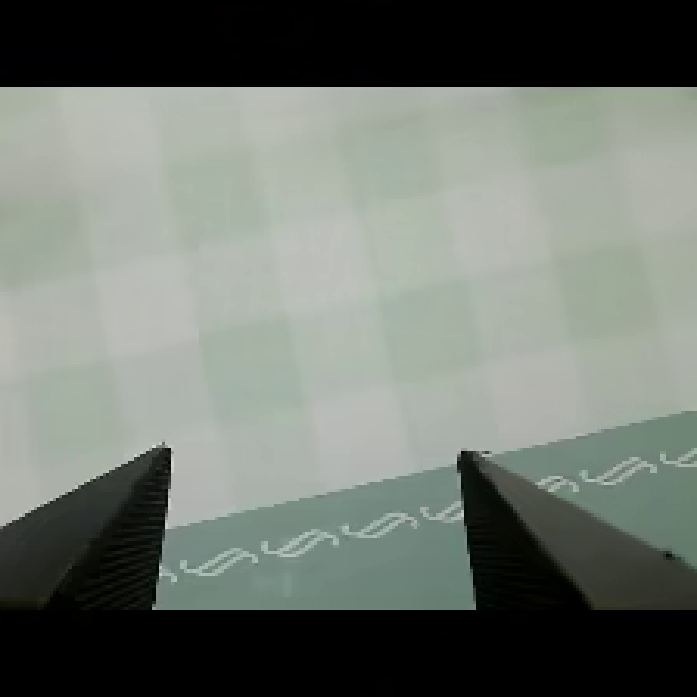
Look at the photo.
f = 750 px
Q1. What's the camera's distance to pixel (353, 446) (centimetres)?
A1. 31.5

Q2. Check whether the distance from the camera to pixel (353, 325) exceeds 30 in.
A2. no

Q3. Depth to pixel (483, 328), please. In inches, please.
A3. 12.6

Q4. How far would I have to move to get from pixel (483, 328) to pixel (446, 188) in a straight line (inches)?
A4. 2.5

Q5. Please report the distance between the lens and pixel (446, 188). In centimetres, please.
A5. 32.6

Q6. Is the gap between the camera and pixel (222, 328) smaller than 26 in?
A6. yes

